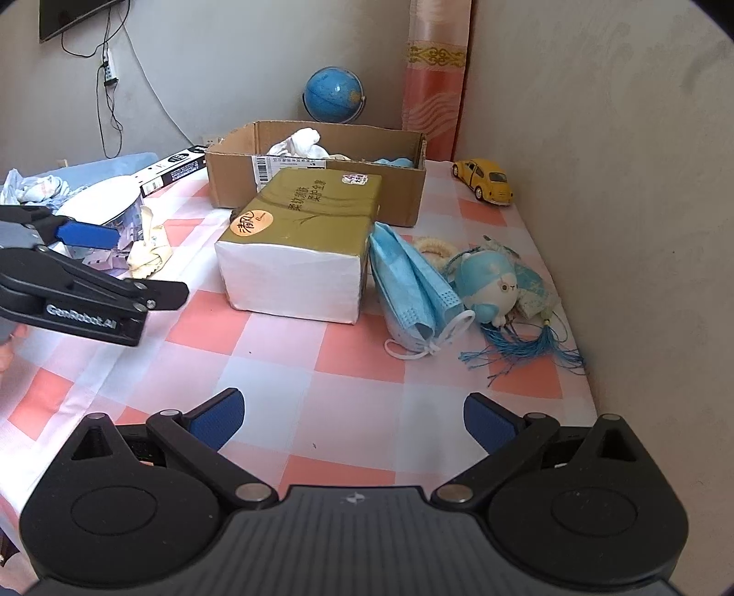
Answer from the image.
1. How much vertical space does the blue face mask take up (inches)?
2 inches.
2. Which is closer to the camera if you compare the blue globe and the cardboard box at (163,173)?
The cardboard box.
